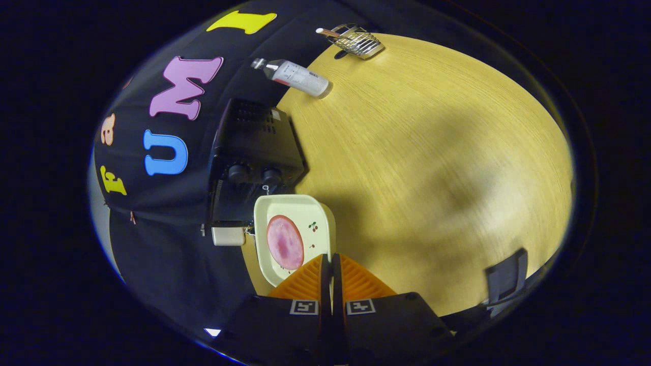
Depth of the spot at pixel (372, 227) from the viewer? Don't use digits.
twenty-three centimetres
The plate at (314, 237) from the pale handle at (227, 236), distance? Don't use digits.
sixty-five centimetres
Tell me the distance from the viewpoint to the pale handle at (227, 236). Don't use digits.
sixty-two centimetres
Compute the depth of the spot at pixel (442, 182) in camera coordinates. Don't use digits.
sixteen centimetres
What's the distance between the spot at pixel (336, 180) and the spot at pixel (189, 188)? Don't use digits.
ninety-seven centimetres
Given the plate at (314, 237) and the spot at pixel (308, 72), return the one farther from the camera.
the spot at pixel (308, 72)
